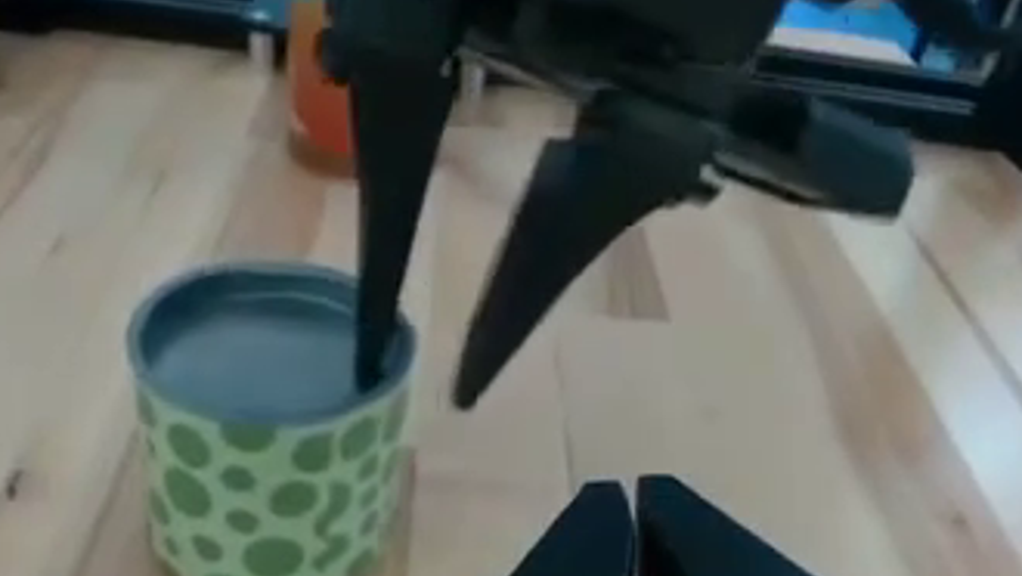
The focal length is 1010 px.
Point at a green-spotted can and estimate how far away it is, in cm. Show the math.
Location: (274, 435)
Opposite edges: (144, 435), (410, 435)
Span in pixels = 410 - 144 = 266 px
Actual span ≈ 5.9 cm
Distance = focal length × actual span / span in pixels = 1010 × 5.9 / 266 = 22.4 cm
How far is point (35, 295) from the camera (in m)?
0.323
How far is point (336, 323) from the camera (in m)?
0.249
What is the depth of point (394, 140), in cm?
21.9
